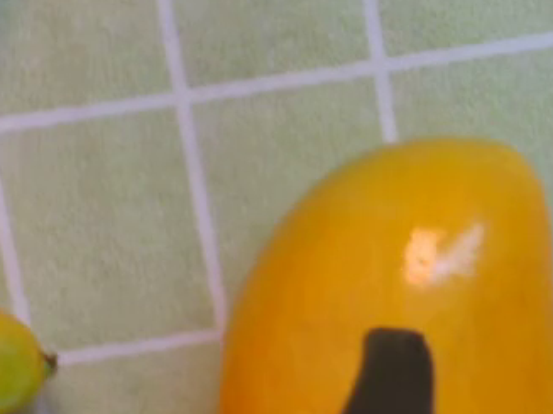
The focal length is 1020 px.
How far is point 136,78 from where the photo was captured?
205 millimetres

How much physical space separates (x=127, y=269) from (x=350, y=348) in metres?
0.063

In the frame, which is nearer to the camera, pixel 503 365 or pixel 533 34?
pixel 503 365

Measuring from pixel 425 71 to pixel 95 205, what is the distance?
7.2 centimetres

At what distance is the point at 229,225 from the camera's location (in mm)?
209

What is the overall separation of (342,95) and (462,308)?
0.058m

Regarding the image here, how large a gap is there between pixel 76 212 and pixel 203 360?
0.040 meters

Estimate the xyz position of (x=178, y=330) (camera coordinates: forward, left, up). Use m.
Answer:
(0.214, 0.020, -0.026)

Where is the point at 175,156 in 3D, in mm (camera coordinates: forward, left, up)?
(207, 20, 10)

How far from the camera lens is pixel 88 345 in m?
0.214

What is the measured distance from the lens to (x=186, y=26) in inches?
8.02

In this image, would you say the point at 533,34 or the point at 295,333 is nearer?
the point at 295,333

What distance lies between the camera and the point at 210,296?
212 millimetres

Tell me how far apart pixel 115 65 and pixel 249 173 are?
34 millimetres

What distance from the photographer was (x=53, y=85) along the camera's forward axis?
206 mm

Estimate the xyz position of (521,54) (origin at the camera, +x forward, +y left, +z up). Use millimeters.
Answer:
(203, -49, 30)

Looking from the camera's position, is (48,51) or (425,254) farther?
(48,51)

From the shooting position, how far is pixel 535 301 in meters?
0.173

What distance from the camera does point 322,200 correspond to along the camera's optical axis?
18.4 cm

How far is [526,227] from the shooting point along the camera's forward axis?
0.174m

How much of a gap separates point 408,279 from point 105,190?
0.072 m
